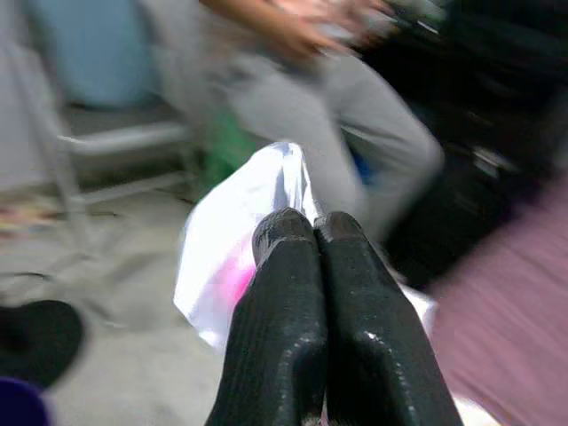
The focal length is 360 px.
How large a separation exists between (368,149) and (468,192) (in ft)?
0.993

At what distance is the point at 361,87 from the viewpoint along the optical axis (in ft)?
2.769

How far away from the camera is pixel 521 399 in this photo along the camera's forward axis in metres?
0.416

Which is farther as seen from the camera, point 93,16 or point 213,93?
point 93,16

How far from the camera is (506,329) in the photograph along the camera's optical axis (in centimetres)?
49.8

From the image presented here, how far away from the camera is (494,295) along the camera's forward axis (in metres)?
0.554

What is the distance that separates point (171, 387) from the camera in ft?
2.789

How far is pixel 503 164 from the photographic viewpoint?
937mm

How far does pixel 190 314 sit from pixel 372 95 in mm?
824

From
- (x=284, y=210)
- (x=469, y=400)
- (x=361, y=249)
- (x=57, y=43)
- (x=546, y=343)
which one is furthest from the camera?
(x=57, y=43)

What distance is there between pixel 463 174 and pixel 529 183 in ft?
0.668

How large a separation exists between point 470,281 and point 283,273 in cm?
61.6

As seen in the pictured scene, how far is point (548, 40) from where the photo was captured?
0.810 metres

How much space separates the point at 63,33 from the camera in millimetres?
1002

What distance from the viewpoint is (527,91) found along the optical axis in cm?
85.0

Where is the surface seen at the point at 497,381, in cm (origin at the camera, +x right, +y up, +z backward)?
(25.5, -20.2, -43.0)

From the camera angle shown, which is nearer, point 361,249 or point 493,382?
point 361,249

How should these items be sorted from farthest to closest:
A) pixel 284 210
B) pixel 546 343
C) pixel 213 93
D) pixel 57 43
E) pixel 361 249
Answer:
pixel 57 43 → pixel 213 93 → pixel 546 343 → pixel 284 210 → pixel 361 249

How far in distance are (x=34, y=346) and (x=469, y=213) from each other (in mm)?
1136

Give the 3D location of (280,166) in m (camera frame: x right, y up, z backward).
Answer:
(-0.001, 0.015, -0.123)

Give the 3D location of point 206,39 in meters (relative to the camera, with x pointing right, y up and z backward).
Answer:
(-0.180, 0.404, -0.853)

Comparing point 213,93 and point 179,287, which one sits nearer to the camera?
point 179,287

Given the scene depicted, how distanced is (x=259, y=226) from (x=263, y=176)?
2.4 cm
